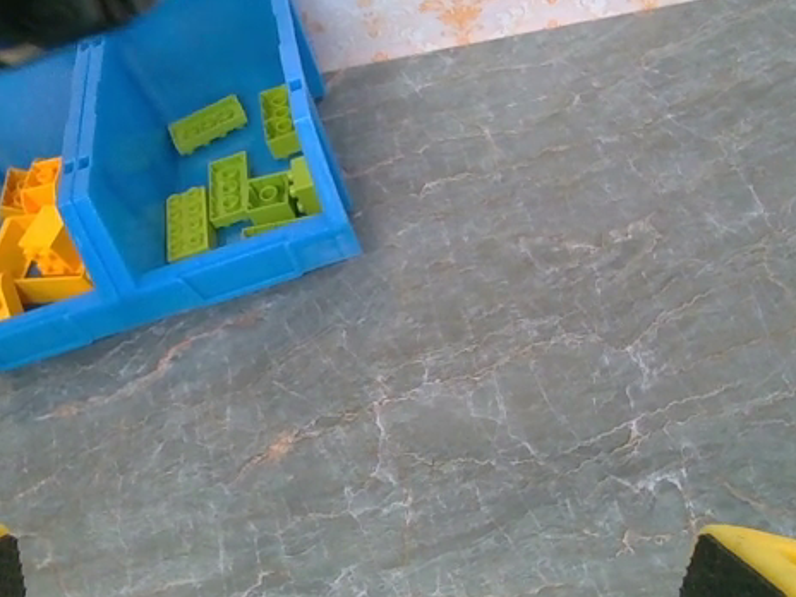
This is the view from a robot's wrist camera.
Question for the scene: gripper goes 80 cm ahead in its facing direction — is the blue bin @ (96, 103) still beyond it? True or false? False.
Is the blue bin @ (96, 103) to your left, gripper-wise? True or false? True.
